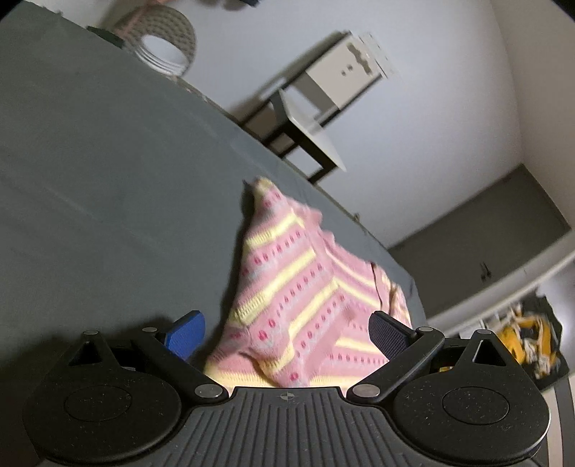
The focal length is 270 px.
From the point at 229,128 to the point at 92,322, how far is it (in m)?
0.31

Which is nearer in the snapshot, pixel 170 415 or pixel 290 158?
pixel 170 415

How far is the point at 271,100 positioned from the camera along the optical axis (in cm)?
120.3

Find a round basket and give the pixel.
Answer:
(163,39)

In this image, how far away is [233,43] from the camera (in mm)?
1043

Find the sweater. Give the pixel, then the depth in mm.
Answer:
[306,295], 278 mm

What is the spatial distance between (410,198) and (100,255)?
242.4 cm

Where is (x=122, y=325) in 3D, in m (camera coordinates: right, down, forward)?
(-0.093, 0.042, 0.128)

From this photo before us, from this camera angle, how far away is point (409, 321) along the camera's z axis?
51.5 cm

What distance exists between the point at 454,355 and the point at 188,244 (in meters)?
0.19

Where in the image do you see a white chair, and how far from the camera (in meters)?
[323,104], 1.373 meters

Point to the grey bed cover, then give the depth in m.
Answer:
(90, 179), 0.146 m

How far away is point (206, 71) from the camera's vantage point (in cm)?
114.8

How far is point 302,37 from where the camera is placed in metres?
1.06

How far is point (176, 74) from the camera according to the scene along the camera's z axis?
0.83 m

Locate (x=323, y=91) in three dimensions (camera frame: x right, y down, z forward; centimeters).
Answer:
(20.9, -88.5, 129.5)

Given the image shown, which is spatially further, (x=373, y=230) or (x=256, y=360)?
(x=373, y=230)

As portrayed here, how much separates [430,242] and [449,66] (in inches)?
66.09

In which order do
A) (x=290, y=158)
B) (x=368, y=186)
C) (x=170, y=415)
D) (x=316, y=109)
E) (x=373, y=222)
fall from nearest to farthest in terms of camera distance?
(x=170, y=415) < (x=316, y=109) < (x=290, y=158) < (x=368, y=186) < (x=373, y=222)

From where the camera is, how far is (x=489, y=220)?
6.564ft

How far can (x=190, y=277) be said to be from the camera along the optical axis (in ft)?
0.62
